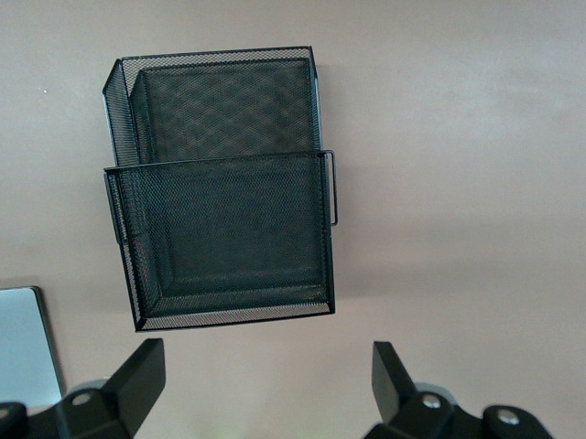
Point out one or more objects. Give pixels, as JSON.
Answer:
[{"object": "black wire mesh basket", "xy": [225, 184]}]

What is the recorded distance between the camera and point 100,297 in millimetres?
576

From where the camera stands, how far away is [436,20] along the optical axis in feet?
1.69

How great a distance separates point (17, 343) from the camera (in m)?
0.58

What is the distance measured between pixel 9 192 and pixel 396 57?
61.8cm

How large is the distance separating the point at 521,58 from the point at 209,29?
18.43 inches

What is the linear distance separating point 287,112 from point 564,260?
1.751 feet

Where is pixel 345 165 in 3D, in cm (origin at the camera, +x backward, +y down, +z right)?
(-55.3, -8.6, 7.8)

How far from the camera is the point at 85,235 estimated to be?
0.55 m

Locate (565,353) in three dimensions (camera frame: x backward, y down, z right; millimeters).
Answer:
(-643, 243, 495)

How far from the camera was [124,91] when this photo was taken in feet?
1.45

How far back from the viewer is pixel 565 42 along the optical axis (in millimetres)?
531

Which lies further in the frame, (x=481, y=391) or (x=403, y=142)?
(x=481, y=391)

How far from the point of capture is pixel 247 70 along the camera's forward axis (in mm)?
517

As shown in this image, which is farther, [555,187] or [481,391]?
[481,391]

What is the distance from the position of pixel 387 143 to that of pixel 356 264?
202mm

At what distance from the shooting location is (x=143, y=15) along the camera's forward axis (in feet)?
1.62

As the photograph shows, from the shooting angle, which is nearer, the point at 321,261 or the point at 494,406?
the point at 494,406
